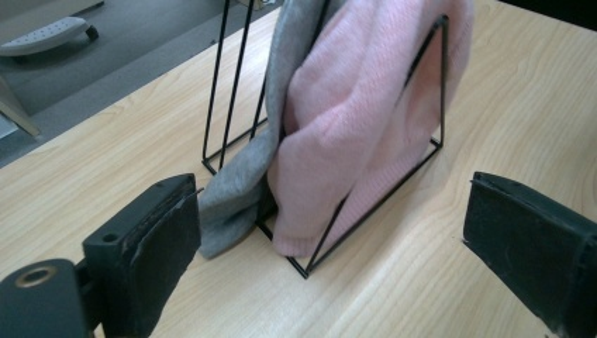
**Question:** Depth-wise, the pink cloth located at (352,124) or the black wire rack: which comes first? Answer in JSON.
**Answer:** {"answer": "pink cloth"}

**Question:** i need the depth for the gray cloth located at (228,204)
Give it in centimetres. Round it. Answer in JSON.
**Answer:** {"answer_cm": 23}

